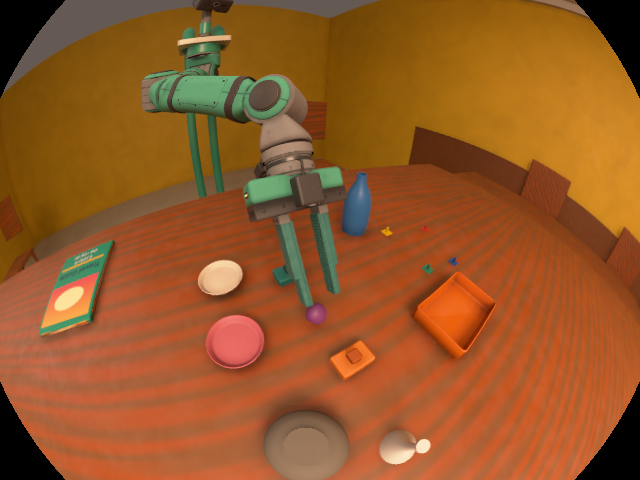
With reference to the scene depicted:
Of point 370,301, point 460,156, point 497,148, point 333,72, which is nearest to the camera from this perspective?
point 370,301

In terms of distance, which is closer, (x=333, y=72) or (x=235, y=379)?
(x=235, y=379)

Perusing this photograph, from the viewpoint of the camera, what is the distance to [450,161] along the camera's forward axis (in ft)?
6.28

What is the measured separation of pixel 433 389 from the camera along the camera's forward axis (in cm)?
24.5

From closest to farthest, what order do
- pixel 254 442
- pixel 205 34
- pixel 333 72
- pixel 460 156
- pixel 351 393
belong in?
pixel 254 442
pixel 351 393
pixel 205 34
pixel 460 156
pixel 333 72

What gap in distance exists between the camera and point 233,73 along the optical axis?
235.5 cm

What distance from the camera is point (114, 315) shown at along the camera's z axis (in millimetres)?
286

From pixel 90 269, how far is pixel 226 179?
9.588 ft

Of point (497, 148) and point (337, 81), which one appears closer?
point (497, 148)

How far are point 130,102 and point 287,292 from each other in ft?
11.99

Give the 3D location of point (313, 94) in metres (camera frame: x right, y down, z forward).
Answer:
(-0.120, -2.676, 3.241)

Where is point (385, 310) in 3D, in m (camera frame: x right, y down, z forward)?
(0.127, 0.137, 0.381)

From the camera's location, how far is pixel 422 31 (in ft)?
4.58

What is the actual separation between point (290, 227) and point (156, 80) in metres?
0.47

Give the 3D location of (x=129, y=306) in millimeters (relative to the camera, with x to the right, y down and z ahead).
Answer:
(-423, 148, 316)

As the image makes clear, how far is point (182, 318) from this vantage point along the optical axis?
0.33 m

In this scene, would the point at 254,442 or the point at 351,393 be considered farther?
the point at 351,393

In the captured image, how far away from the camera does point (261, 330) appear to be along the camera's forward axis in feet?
1.03

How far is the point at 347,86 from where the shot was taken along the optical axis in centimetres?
280.6

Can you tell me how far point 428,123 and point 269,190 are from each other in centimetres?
255.0

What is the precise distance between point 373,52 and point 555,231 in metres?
3.06

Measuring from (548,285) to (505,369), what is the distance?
1.570ft

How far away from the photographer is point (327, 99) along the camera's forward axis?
333.1 cm
